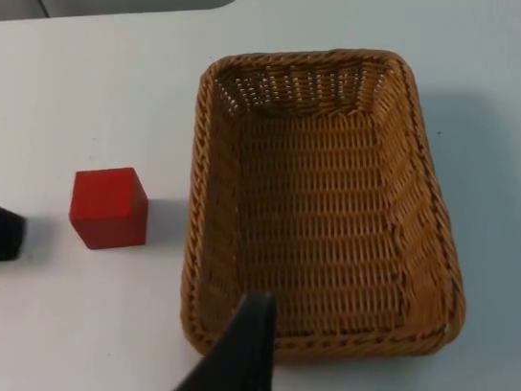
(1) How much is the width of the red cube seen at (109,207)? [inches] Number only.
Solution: 2.7
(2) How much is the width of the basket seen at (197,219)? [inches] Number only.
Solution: 7.9
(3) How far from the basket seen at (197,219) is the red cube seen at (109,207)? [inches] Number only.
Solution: 3.1
